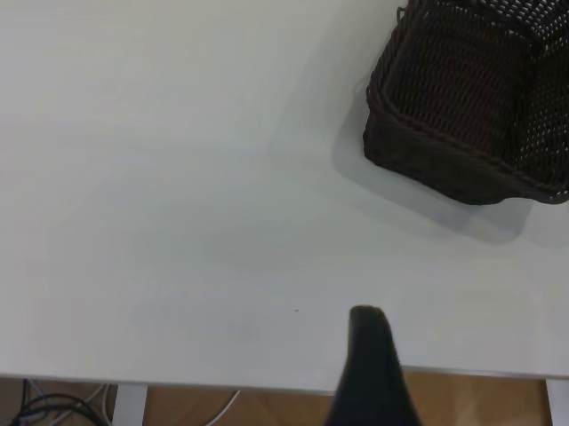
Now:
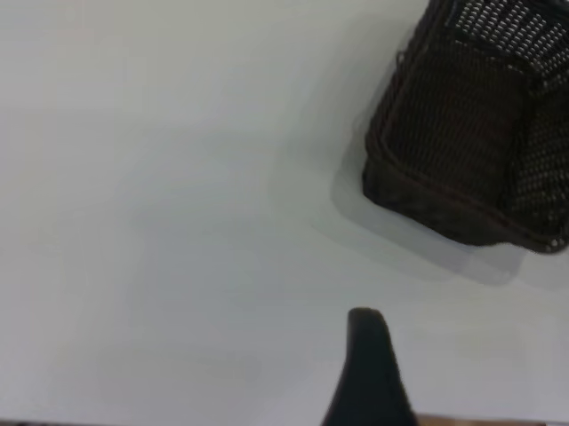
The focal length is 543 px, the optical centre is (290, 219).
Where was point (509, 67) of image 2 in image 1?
[510, 32]
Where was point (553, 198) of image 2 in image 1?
[556, 152]
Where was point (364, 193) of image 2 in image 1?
[365, 155]
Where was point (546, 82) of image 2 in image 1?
[547, 46]
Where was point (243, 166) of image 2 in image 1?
[244, 129]
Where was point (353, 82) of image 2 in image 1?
[354, 48]
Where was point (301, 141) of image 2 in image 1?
[303, 105]
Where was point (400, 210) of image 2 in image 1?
[402, 170]
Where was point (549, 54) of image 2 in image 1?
[550, 17]
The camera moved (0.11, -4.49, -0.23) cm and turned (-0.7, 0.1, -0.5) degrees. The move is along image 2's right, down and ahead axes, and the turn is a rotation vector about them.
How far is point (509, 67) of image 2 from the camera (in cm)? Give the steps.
Match in image 1: (510, 32)
Lens distortion: small
Corrected for the turn = (510, 32) rotated by (0.7, -0.1, 0.5) degrees = (511, 27)
Parallax in y = 27 - 67 = -40 px
Pixels from centre = 27 - 219 = -192 px
Depth = (focal length × move down - pixels from centre × move ahead) / parallax = (543 × (-4.49) - (-192) × (-0.23)) / (-40) = (-2438.07 - 44.16) / (-40) = -2482.23 / (-40) = 62.1 cm
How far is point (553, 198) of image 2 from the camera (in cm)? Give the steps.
Match in image 1: (556, 152)
Lens distortion: small
Corrected for the turn = (556, 152) rotated by (0.7, -0.1, 0.5) degrees = (556, 148)
Parallax in y = 148 - 198 = -50 px
Pixels from centre = 148 - 219 = -71 px
Depth = (focal length × move down - pixels from centre × move ahead) / parallax = (543 × (-4.49) - (-71) × (-0.23)) / (-50) = (-2438.07 - 16.33) / (-50) = -2454.4 / (-50) = 49.1 cm
